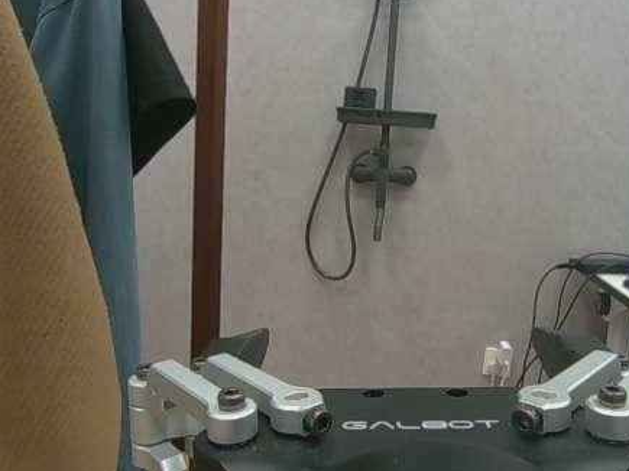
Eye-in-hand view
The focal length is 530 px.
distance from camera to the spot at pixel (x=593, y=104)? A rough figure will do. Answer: ~1.47 m
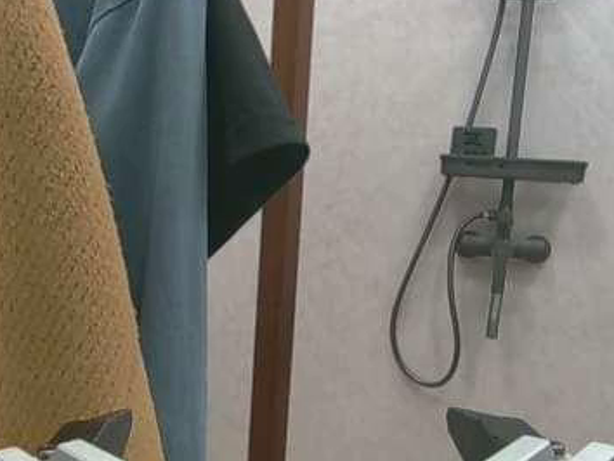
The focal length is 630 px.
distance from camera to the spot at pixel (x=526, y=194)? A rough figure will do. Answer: ~1.43 m
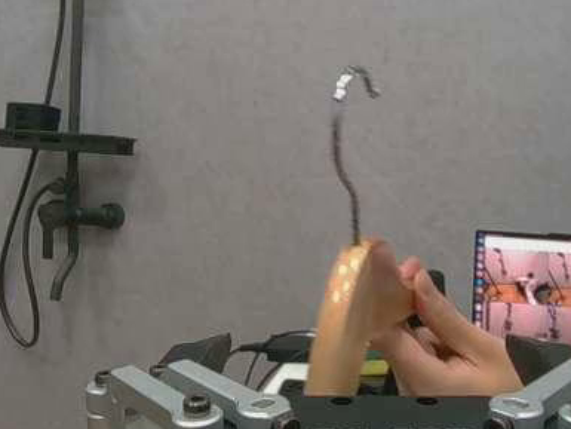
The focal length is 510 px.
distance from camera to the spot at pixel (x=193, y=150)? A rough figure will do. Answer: ~1.22 m
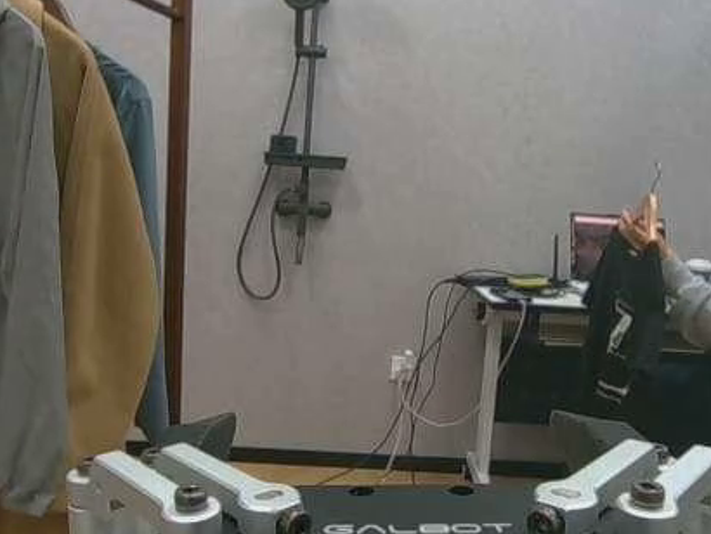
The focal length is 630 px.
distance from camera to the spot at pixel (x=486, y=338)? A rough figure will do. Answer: ~2.33 m
